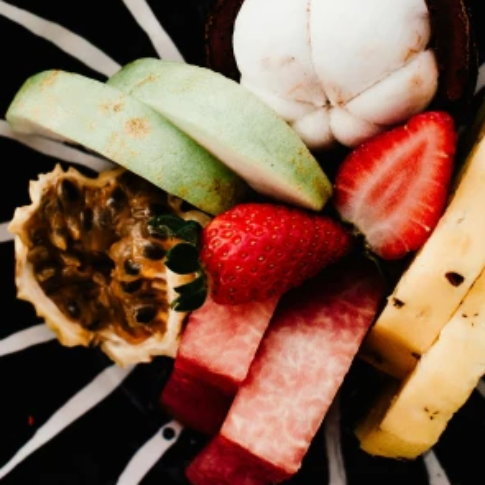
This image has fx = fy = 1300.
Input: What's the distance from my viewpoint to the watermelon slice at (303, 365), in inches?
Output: Somewhere near 13.1 inches.
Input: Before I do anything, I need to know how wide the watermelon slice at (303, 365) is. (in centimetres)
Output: Maybe 2.3 centimetres.
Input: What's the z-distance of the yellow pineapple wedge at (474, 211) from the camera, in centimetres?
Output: Close to 31.9 centimetres.
